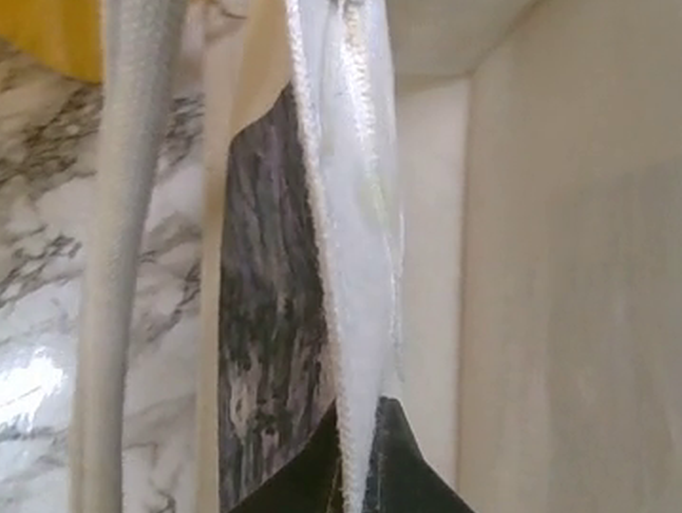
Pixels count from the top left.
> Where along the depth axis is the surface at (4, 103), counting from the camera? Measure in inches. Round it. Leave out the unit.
15
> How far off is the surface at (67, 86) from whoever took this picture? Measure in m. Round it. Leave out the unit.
0.38
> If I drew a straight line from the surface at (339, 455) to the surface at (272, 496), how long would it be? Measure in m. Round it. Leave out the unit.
0.02
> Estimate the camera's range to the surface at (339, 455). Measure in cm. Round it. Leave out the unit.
11
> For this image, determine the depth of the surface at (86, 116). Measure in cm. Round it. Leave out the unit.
38
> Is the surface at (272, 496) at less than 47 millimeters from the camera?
no
